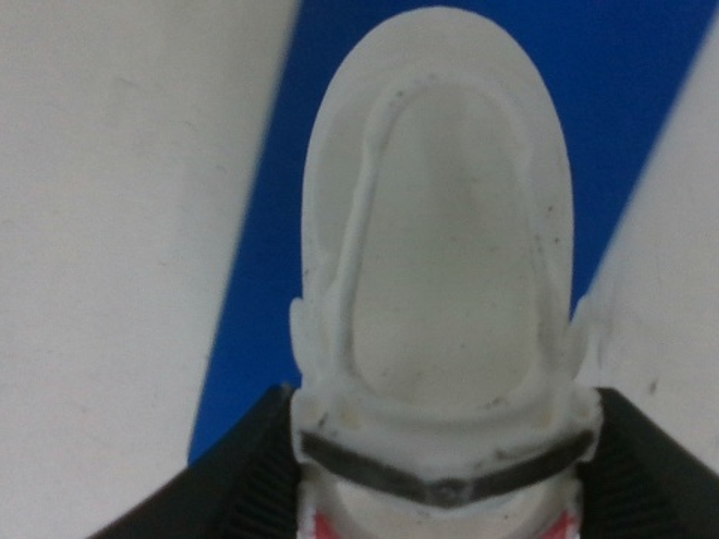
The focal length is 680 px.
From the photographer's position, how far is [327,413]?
10.4cm

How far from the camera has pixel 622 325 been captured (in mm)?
181

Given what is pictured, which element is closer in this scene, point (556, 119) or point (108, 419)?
point (556, 119)

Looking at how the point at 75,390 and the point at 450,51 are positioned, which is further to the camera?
the point at 75,390

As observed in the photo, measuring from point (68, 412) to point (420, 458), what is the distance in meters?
0.148

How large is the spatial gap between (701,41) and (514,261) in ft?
0.281

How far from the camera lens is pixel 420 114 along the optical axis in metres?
0.118

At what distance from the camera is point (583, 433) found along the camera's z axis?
110mm

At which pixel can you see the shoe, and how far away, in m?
(435, 285), 0.114 m

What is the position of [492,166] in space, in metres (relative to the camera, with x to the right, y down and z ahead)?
(0.023, -0.018, 0.116)

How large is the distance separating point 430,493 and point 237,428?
30 millimetres

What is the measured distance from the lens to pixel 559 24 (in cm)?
16.5

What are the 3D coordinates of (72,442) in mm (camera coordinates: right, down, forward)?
(-86, 52, 212)

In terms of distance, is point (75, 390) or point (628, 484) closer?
point (628, 484)

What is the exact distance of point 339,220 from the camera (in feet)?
0.447

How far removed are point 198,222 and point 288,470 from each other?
0.096m

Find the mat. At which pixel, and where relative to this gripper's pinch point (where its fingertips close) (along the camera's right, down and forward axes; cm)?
[623, 90], offset (5.2, -7.6, 4.7)

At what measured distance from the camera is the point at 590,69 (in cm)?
16.5

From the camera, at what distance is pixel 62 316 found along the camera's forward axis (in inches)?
7.86
